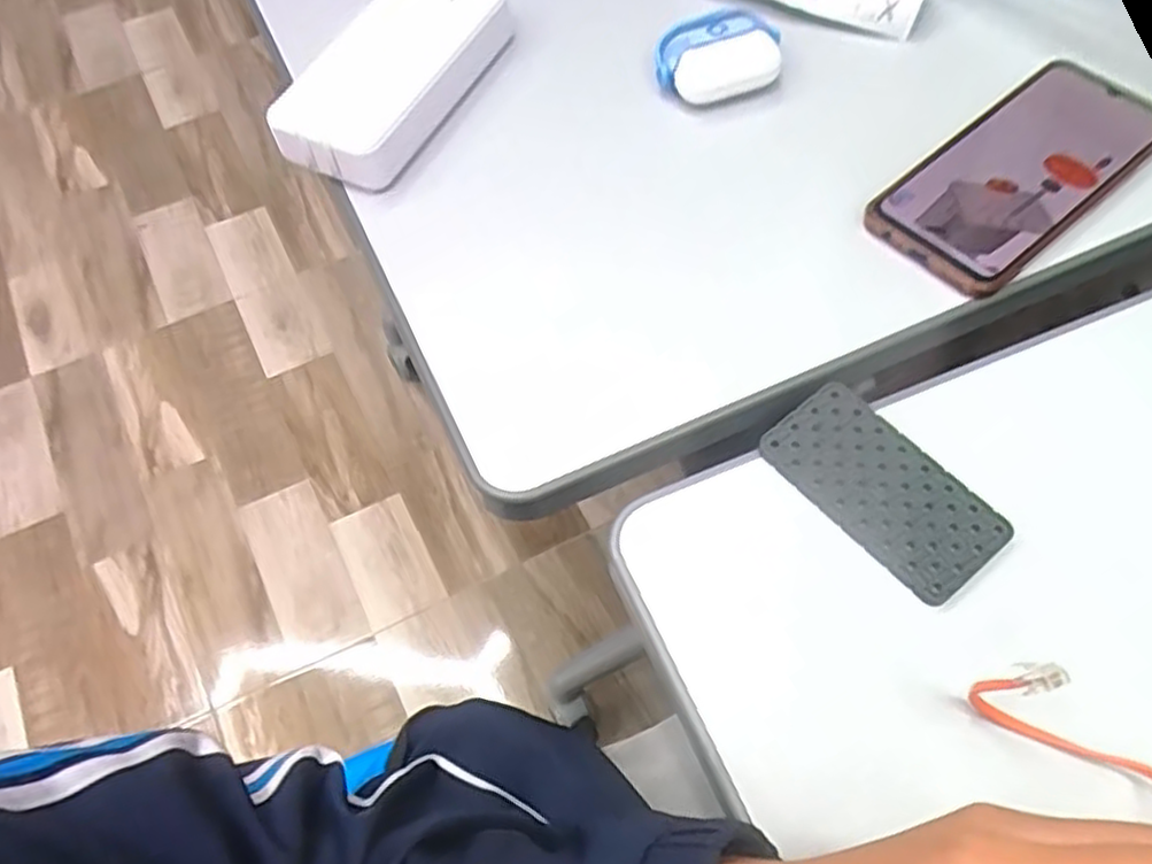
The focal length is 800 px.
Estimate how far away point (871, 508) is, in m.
0.33
